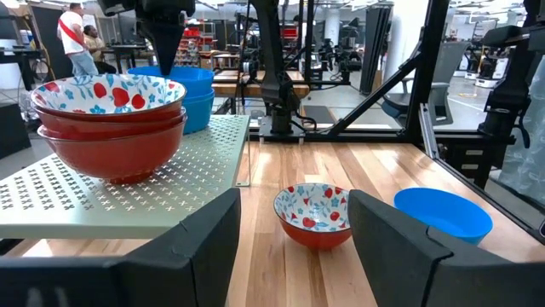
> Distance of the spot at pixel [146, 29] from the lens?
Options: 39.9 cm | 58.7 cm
39.9 cm
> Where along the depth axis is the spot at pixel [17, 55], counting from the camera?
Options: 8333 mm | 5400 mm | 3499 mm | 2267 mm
3499 mm
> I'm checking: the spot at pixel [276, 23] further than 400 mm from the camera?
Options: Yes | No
Yes
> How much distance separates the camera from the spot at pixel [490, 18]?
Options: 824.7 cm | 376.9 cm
376.9 cm
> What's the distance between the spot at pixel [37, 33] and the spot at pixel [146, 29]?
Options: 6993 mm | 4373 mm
4373 mm
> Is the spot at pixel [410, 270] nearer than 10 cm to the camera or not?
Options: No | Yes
Yes
